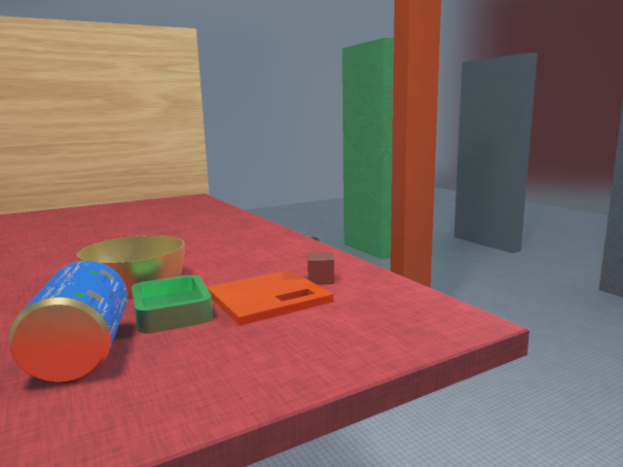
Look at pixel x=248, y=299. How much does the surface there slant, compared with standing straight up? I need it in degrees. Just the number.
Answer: 90
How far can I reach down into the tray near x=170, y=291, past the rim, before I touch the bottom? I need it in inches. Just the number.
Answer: 0.7
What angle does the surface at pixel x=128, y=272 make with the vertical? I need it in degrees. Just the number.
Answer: 8
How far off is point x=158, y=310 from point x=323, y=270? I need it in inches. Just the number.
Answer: 8.2
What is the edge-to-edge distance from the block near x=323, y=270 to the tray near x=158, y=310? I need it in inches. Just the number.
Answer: 5.1
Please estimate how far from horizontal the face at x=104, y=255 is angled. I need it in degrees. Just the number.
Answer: 80
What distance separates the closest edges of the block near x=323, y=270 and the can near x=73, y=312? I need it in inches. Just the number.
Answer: 8.4
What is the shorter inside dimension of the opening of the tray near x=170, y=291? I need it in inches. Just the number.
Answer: 2.4
